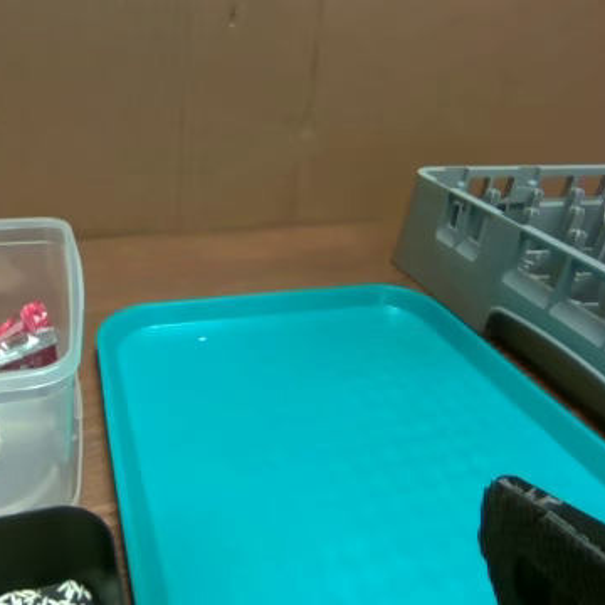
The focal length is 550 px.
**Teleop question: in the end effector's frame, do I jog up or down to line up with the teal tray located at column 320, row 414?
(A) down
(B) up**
A

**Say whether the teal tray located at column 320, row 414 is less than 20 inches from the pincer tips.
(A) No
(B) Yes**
B

